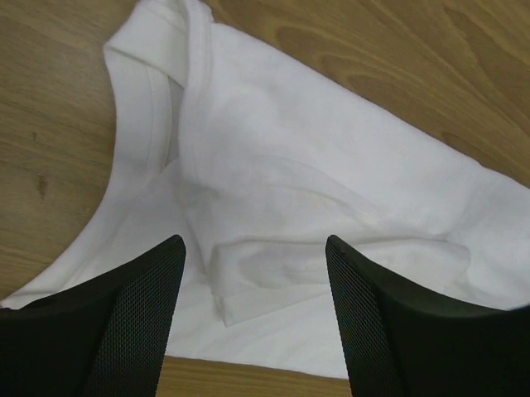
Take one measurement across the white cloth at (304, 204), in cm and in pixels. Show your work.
Physical size ≈ 19.9 cm
Opposite edges: (241, 362), (350, 92)
Size in the image = √((350 − 241)² + (362 − 92)²) = 291 px
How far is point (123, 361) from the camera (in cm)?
8.9
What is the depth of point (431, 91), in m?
0.238
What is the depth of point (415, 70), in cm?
22.9
